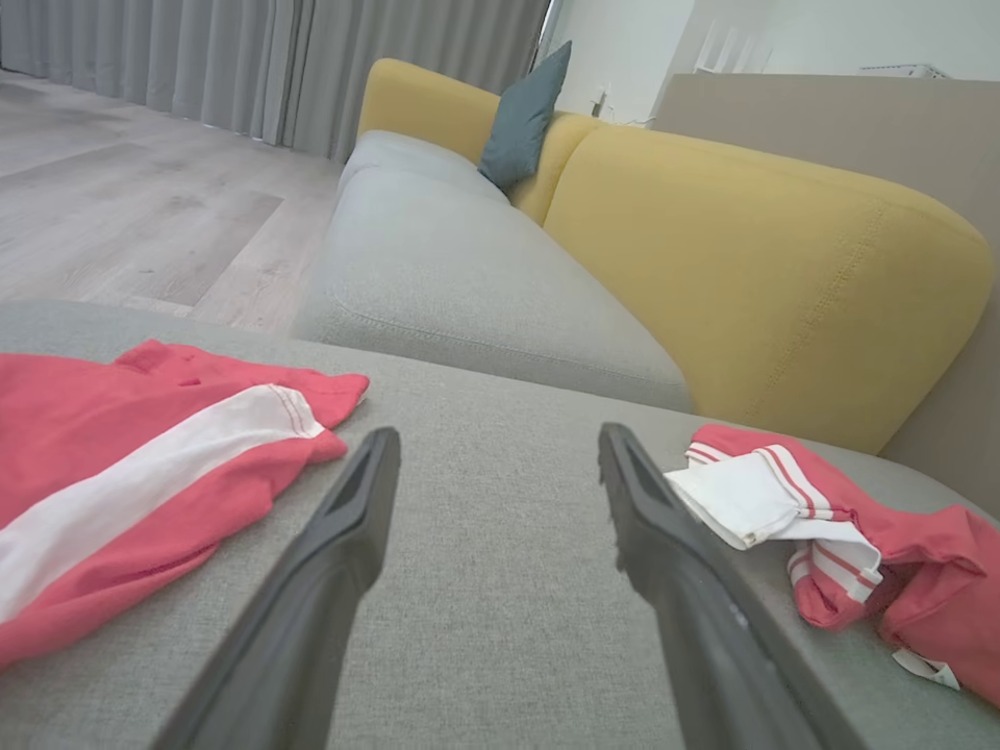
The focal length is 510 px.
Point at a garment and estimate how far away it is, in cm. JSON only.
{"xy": [933, 569], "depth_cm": 27.4}
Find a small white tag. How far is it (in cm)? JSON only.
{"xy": [933, 670], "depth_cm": 28.7}
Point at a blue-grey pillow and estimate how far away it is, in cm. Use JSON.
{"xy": [525, 107], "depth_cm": 177.0}
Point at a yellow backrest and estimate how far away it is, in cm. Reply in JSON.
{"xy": [799, 274], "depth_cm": 67.0}
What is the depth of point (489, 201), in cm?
143.5
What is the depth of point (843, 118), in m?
1.02
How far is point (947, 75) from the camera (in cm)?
106.9
